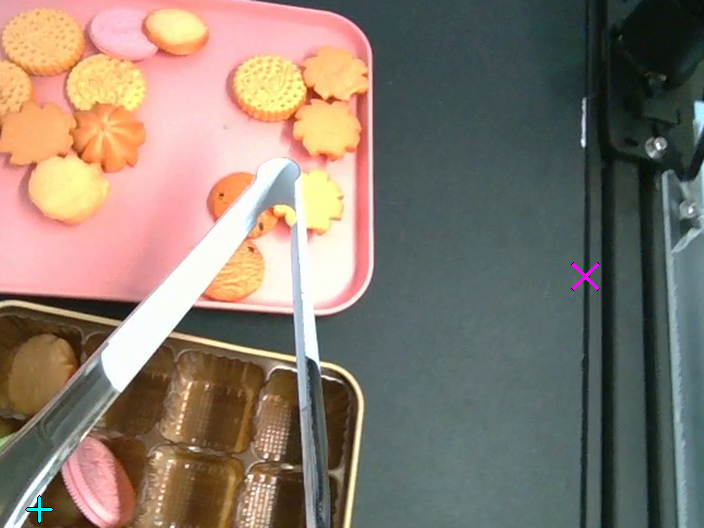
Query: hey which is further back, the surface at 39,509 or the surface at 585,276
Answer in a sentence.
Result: The surface at 585,276 is further.
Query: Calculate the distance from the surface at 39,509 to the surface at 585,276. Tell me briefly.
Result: roughly 337 millimetres
